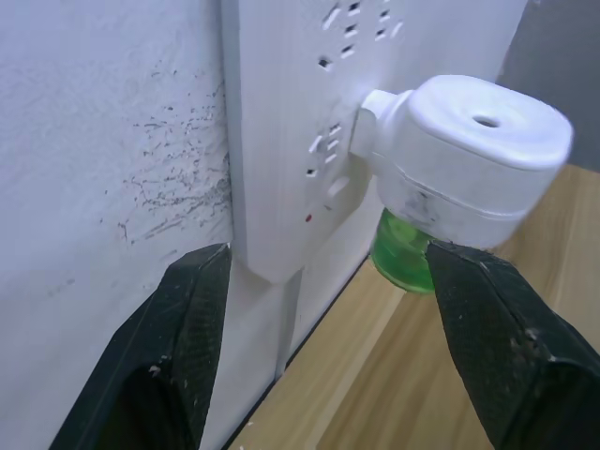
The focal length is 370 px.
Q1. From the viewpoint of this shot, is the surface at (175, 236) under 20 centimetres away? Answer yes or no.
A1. Yes.

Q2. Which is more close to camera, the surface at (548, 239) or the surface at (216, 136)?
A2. The surface at (216, 136).

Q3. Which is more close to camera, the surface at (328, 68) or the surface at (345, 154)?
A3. The surface at (328, 68).

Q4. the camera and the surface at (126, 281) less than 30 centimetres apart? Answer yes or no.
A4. Yes.

